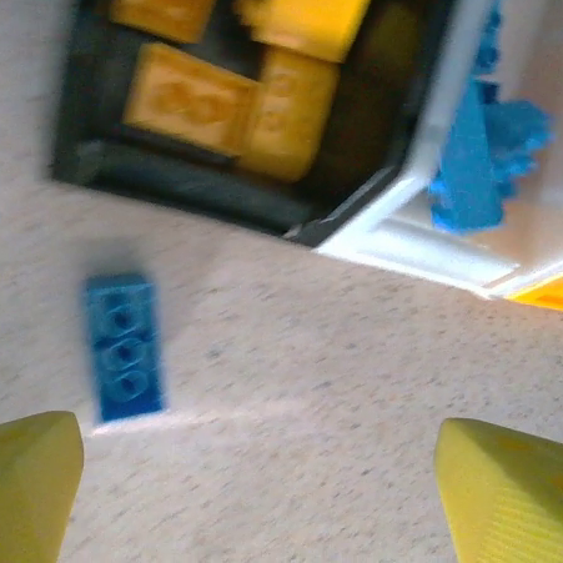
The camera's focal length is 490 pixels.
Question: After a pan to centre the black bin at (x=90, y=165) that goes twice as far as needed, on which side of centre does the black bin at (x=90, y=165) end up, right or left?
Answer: right

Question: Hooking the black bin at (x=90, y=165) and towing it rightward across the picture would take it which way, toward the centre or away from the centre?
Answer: toward the centre

